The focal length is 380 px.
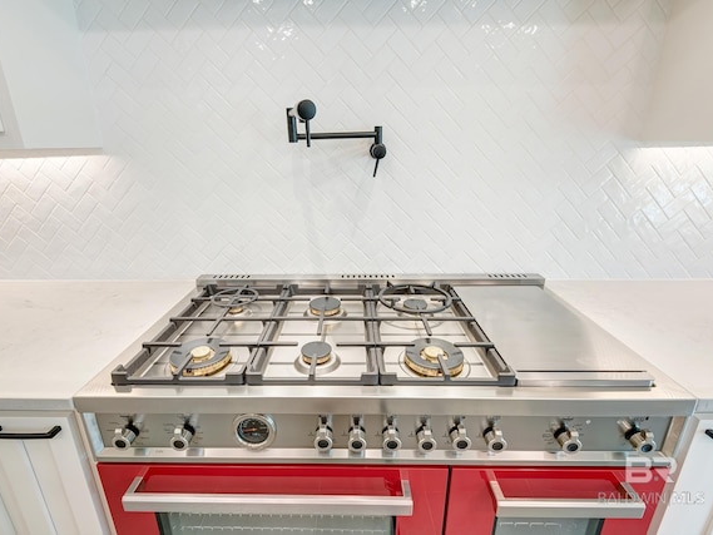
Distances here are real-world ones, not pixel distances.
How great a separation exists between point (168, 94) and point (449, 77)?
83 cm

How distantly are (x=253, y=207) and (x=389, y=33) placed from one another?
0.64 metres

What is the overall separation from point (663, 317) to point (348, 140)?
1004 mm

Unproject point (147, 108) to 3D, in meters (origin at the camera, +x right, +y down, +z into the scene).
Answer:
(-0.63, -0.48, 1.14)

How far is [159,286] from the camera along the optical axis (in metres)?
1.26

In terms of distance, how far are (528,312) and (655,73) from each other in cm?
77

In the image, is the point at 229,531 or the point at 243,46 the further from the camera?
the point at 243,46

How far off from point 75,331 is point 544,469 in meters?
1.14

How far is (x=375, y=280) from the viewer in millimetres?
1253

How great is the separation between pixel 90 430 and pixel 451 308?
908 mm

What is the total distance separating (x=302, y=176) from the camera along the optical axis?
1206 mm

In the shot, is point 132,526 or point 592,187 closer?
point 132,526

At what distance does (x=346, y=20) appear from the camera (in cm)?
108

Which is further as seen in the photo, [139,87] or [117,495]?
[139,87]

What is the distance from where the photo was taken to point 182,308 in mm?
1085

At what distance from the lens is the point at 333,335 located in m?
0.97

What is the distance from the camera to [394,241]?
49.9 inches

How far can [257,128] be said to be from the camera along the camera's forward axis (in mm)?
1157

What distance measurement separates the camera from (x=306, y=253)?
1.28 metres

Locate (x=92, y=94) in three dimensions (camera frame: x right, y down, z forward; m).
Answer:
(-0.79, -0.51, 1.12)

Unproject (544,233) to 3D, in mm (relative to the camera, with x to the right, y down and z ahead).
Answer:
(607, -109, 1269)
